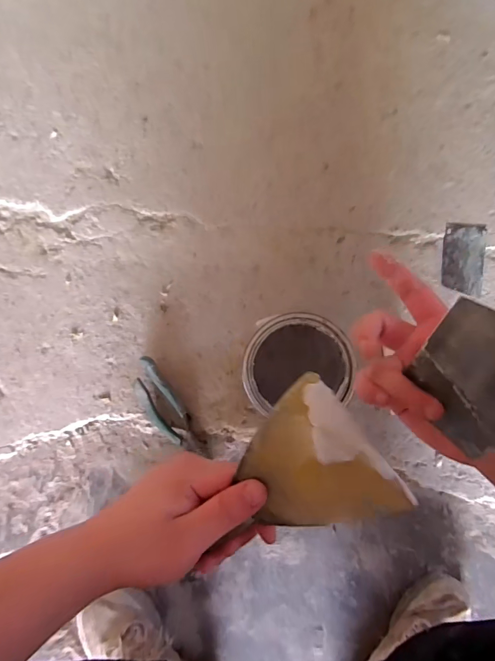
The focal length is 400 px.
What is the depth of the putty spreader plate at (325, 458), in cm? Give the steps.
Edge pixels: (301, 375), (409, 510)
Real size ≈ 10.5 cm
Size in the image = √((409 − 301)² + (510 − 375)²) = 173 px
Depth = focal length × real size ÷ size in the image = 400 × 10.5 ÷ 173 = 24.3 cm
